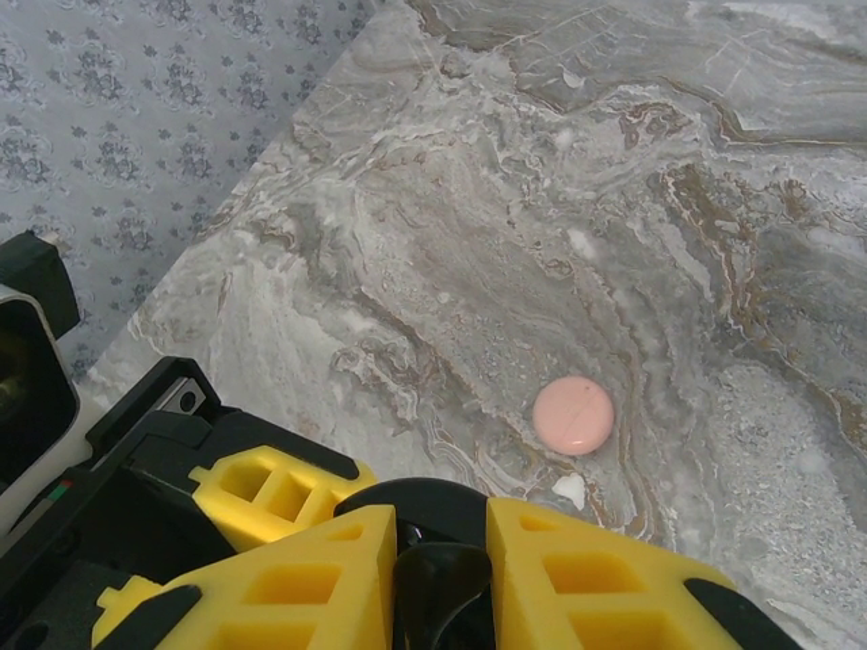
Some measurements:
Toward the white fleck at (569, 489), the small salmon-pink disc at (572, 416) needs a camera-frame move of 0.1 centimetres to the left, 4.5 centimetres down and 0.2 centimetres forward.
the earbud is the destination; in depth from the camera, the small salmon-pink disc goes closer
